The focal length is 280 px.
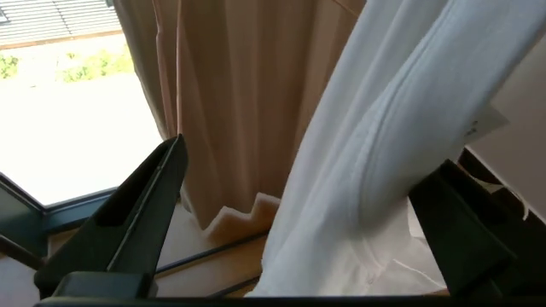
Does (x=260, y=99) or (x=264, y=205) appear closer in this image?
(x=260, y=99)

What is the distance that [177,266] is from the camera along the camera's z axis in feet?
3.861

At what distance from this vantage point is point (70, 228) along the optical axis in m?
1.223

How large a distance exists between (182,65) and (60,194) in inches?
38.38

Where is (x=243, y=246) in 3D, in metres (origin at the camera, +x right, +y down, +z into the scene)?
(-0.124, 0.413, 1.254)

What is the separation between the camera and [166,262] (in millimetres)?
1184

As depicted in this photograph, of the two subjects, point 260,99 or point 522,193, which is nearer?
point 260,99

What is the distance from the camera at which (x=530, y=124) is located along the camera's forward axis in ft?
4.067

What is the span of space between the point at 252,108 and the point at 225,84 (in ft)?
0.460

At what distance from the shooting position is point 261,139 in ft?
3.342

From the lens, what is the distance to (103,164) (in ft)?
3.831

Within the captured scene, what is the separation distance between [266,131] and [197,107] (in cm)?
29.6

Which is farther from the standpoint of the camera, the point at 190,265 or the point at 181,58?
the point at 190,265

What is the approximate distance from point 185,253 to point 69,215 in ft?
1.798

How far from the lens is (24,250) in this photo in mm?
1043

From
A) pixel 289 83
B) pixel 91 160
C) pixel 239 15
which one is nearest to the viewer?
pixel 239 15

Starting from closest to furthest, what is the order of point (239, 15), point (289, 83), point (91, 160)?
1. point (239, 15)
2. point (289, 83)
3. point (91, 160)

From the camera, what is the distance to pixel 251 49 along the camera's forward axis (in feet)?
2.254

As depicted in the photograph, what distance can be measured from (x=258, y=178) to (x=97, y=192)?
746 mm

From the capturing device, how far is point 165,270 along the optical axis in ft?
3.827

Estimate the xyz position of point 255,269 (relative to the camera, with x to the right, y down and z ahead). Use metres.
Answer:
(-0.066, 0.487, 1.188)

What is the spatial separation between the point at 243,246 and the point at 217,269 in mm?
151

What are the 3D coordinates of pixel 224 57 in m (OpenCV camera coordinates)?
(-0.111, -0.235, 0.664)
